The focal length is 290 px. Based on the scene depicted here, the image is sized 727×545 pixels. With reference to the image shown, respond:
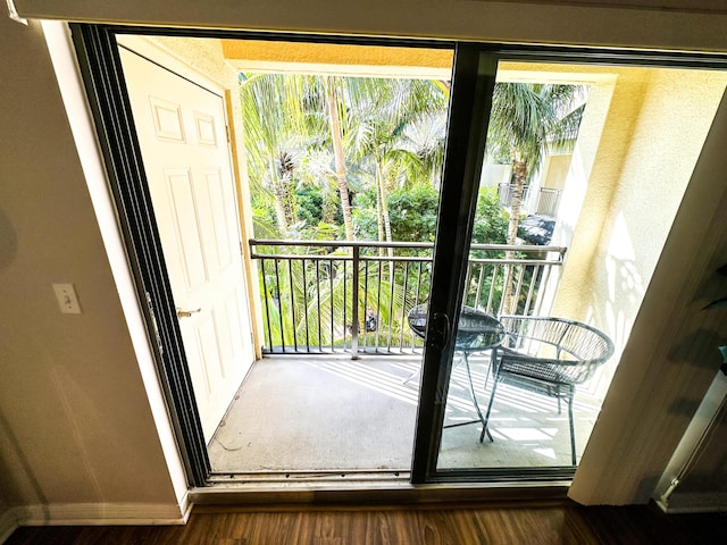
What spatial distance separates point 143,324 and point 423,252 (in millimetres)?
1823

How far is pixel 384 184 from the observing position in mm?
5102

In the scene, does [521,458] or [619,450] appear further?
[521,458]

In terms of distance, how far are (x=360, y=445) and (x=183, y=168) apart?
1740 millimetres

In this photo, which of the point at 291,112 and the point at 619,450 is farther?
the point at 291,112

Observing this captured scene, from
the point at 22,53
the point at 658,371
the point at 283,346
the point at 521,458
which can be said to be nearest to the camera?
the point at 22,53

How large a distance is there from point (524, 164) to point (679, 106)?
2.02ft

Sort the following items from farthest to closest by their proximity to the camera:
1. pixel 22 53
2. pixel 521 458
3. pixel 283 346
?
pixel 283 346
pixel 521 458
pixel 22 53

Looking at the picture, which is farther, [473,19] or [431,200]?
[431,200]

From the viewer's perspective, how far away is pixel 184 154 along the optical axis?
4.42ft

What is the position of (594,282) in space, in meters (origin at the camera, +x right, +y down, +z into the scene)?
(1.07, 0.04, 1.33)

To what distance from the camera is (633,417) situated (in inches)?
47.1

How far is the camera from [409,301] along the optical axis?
2.64m

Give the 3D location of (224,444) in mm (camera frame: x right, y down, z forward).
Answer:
(-800, 989, 1646)

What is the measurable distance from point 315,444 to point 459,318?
118 cm

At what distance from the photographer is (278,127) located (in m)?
3.55

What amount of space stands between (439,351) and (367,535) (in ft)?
2.89

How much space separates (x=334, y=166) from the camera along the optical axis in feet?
16.5

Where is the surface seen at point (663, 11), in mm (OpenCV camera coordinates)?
(762, -661, 727)

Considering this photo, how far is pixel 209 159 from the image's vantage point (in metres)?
1.60

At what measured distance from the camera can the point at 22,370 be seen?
101 cm

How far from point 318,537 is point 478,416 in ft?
3.01

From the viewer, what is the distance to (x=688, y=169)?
3.42 ft
